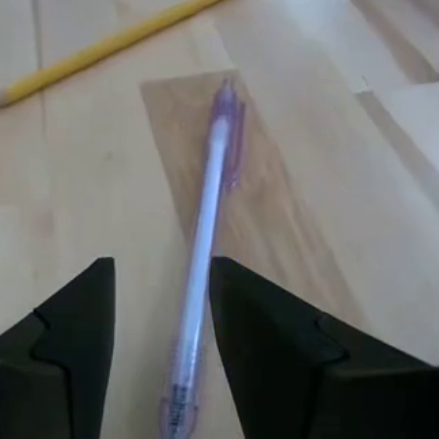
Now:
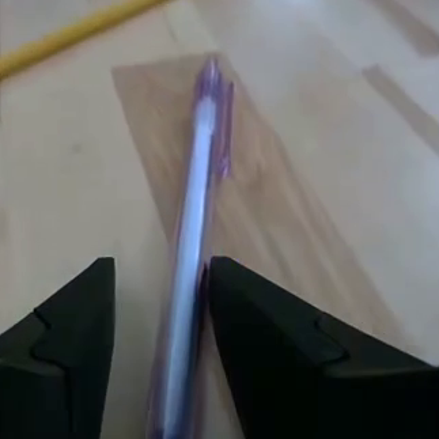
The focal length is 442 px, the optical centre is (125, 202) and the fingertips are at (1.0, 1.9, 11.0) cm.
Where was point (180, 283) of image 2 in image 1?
[193, 282]
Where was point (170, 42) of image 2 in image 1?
[192, 60]
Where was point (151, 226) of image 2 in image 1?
[172, 230]
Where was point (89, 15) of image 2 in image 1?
[119, 32]
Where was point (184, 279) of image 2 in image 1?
[197, 278]
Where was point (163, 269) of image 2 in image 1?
[181, 269]
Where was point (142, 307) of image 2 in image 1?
[162, 303]
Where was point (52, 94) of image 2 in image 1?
[88, 106]
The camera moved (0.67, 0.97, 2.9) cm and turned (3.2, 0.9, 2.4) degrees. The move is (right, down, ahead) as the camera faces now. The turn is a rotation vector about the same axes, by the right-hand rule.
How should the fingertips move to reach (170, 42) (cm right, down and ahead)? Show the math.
Match in image 1: (192, 60)
Lens distortion: small
With the camera's turn undone = (192, 60) rotated by (-3.2, -0.9, -2.4) degrees = (179, 85)
Parallax in y = 85 - 42 = 43 px
Pixels from centre = 85 - 202 = -117 px
Depth = (focal length · move down - pixels from centre · move ahead) / parallax = (442 · 0.97 - (-117) · 2.9) / 43 = (428.74 - (-339.3)) / 43 = 768.04 / 43 = 17.9 cm
Right of the camera = (x - centre x) · depth / focal length = (170 - 125) · 17.9 / 442 = 1.8 cm
Down from the camera = (y - centre y) · depth / focal length = (42 - 202) · 17.9 / 442 = -6.5 cm
Offset = (right, down, depth) - fingertips = (1.8, -6.5, 17.9) - (1.0, 1.9, 11.0) = (0.8, -8.4, 6.9) cm
Would the fingertips close on that exact spot? no
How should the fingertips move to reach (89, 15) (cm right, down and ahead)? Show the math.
Match in image 1: (119, 32)
Lens distortion: small
With the camera's turn undone = (119, 32) rotated by (-3.2, -0.9, -2.4) degrees = (106, 60)
Parallax in y = 60 - 15 = 45 px
Pixels from centre = 60 - 202 = -142 px
Depth = (focal length · move down - pixels from centre · move ahead) / parallax = (442 · 0.97 - (-142) · 2.9) / 45 = (428.74 - (-411.8)) / 45 = 840.54 / 45 = 18.7 cm
Right of the camera = (x - centre x) · depth / focal length = (89 - 125) · 18.7 / 442 = -1.5 cm
Down from the camera = (y - centre y) · depth / focal length = (15 - 202) · 18.7 / 442 = -7.9 cm
Offset = (right, down, depth) - fingertips = (-1.5, -7.9, 18.7) - (1.0, 1.9, 11.0) = (-2.5, -9.8, 7.7) cm
Would the fingertips close on that exact spot? no
